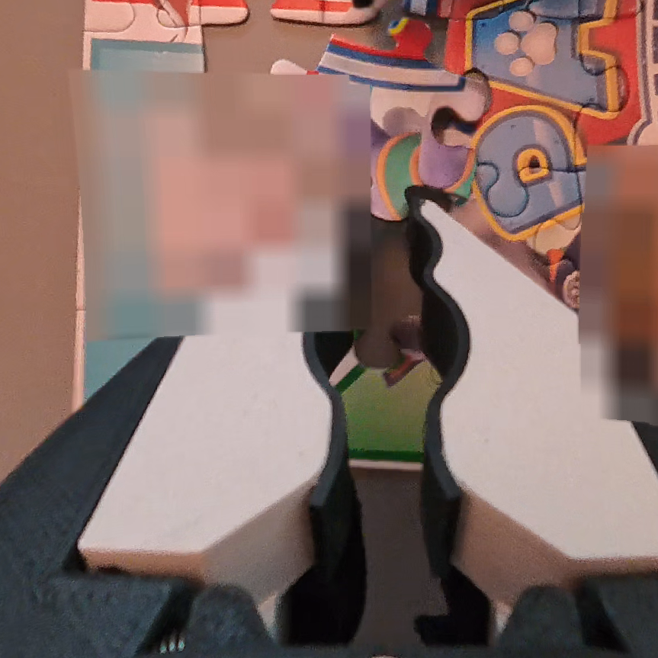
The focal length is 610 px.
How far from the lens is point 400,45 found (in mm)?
152

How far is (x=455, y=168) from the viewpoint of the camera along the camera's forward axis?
0.499 feet

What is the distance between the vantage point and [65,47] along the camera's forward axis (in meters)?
0.17

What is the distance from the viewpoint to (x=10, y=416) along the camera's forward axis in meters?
0.18

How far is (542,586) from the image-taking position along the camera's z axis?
6.1 cm

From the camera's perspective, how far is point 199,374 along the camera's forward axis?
0.09 metres

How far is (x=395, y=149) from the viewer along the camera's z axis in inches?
6.10

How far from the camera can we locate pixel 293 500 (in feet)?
0.24
